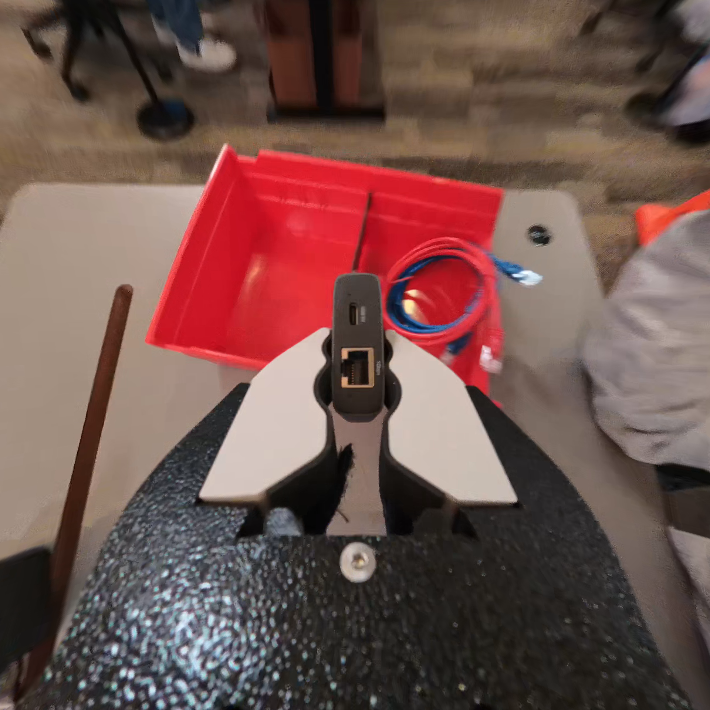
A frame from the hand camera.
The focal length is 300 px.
How far would I have to move to get from point [365, 171] to point [631, 284] in a straight line? Answer in cm. Digits only.
Answer:
27.2
Which one's nearer, point [134, 449] or point [262, 102]?
Answer:
point [134, 449]
I want to know how far point [365, 171] is from the camera. Answer in cm. Digits only.
Answer:
29.3
what is distance of point [573, 31] to the camera
Answer in cm. Digits only.
Answer:
171.9
